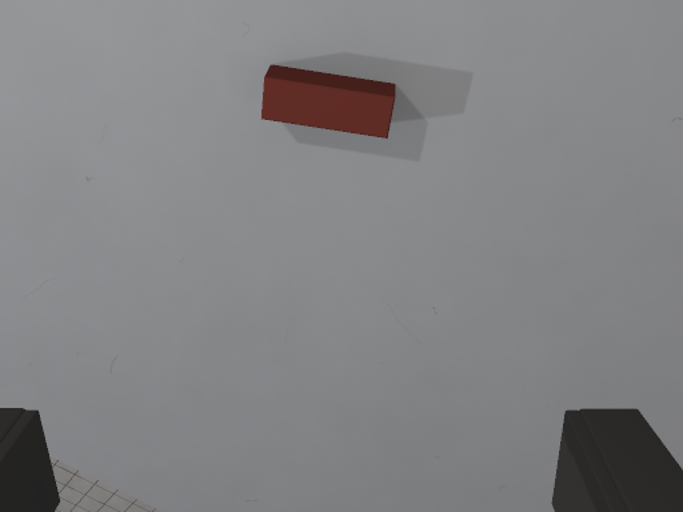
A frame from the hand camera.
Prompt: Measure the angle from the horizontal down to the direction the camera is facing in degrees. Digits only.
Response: 57

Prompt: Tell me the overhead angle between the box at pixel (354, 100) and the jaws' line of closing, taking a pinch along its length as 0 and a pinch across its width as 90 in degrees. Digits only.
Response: 9

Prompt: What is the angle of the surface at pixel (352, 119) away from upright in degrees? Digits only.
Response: 90

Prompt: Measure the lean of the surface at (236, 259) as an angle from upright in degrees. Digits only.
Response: 90

